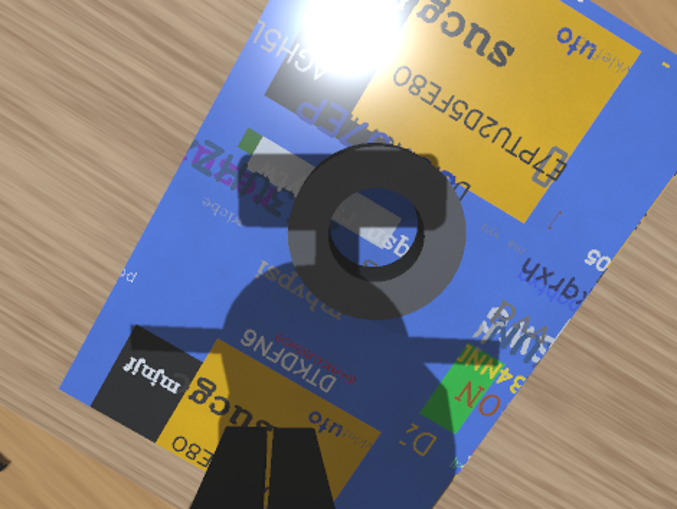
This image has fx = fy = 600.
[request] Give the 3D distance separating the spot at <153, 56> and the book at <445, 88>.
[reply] 0.119 meters or so.
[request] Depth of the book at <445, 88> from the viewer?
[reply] It's about 0.206 meters away.
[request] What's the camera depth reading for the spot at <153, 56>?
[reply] Roughly 0.235 meters from the viewpoint.
